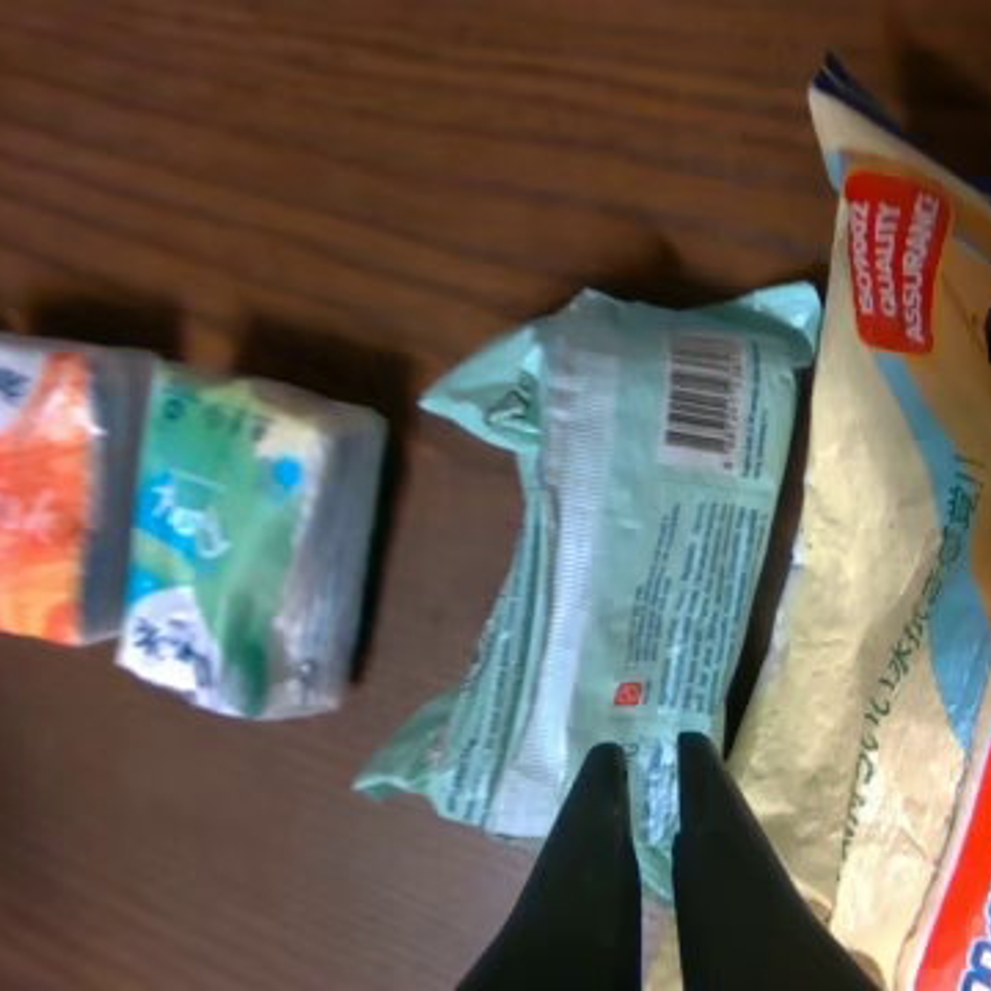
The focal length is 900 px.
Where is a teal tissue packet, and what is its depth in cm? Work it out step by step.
Location: (631, 397)
Endpoints: (506, 835), (636, 303)
Apparent span = sqrt((636 - 506)**2 + (835 - 303)**2) = 548 px
Actual span ~ 10.1 cm
Depth = focal length * actual span / apparent span = 900 * 10.1 / 548 = 16.6 cm
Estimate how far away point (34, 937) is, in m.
0.262
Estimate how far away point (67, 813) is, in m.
0.253
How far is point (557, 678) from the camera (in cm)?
15.8
